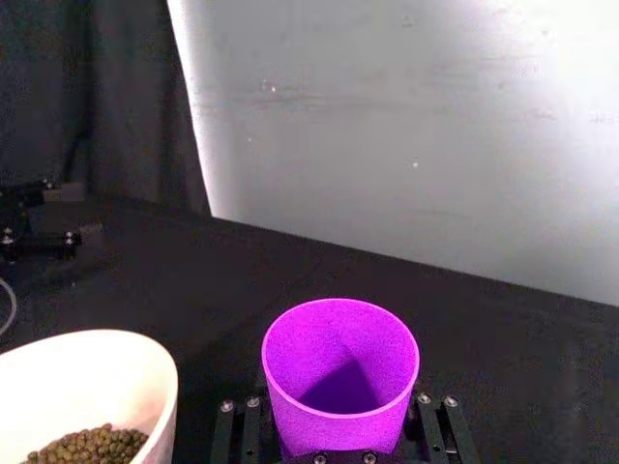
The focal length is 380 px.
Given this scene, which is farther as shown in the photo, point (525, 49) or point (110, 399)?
point (525, 49)

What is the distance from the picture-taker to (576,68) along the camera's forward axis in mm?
534

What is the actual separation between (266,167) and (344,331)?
0.793 meters

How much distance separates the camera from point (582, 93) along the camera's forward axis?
0.541 metres

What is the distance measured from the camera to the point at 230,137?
3.107 feet

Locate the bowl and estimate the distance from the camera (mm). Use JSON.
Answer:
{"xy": [98, 378], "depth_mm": 233}

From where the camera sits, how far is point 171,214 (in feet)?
2.130

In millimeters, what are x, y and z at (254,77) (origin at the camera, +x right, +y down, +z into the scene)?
(-119, -344, 843)

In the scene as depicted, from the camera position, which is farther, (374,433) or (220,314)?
(220,314)

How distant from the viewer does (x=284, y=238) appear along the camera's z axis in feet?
1.734

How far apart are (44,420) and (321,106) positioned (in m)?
0.689

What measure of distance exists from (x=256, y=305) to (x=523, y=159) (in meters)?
0.499

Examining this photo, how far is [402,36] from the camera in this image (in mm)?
644

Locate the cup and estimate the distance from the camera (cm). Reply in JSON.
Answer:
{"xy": [340, 371], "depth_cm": 16.4}

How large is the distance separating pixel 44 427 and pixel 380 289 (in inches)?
11.68

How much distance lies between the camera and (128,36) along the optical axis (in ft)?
2.594

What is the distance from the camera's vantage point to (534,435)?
242 millimetres

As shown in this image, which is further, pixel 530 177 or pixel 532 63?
pixel 530 177

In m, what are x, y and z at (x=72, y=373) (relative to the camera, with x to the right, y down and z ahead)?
(-0.144, 0.086, 0.230)
